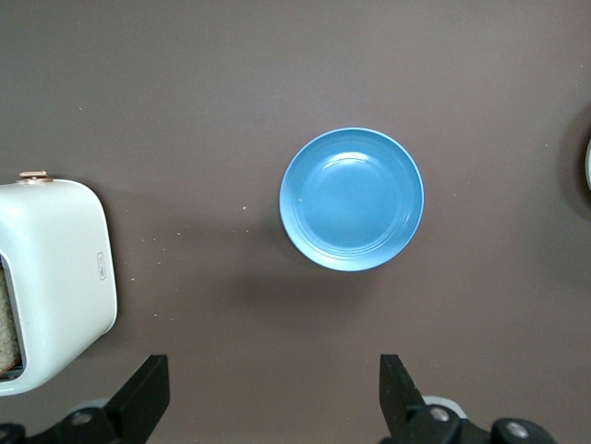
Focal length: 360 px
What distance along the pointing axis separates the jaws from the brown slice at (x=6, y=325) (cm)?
19.9
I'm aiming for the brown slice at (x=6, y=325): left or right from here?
left
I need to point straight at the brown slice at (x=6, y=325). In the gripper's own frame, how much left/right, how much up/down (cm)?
left: 29.2, down: 5.8
